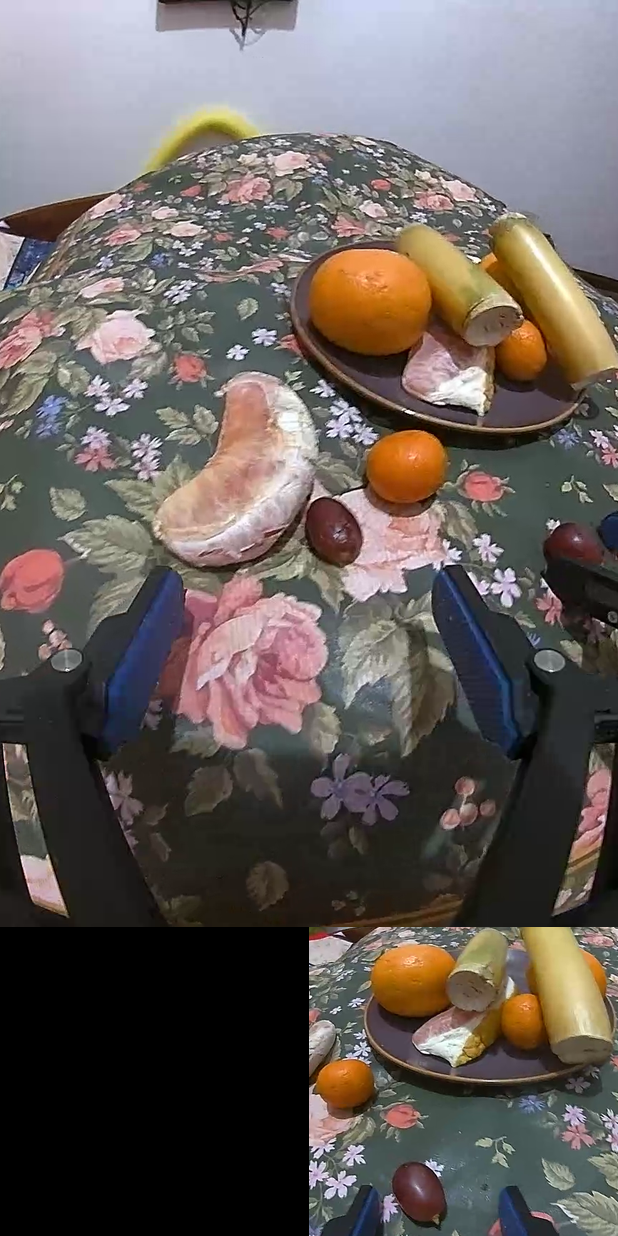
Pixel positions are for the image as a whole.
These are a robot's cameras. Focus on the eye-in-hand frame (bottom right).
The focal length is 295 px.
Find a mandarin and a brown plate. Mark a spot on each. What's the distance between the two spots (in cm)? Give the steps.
Mandarin: at (344, 1083), depth ≈ 15.3 cm
Brown plate: at (398, 1046), depth ≈ 19.3 cm
Offset across the image ≈ 3.9 cm
Depth offset = 19.3 − 15.3 = 4.0 cm
Distance = √(offset across the image² + depth offset²) = √(3.9² + 4.0²) = 5.6 cm
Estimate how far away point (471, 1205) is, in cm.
12.2
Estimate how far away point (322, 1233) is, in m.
0.086
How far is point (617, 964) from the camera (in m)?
0.316
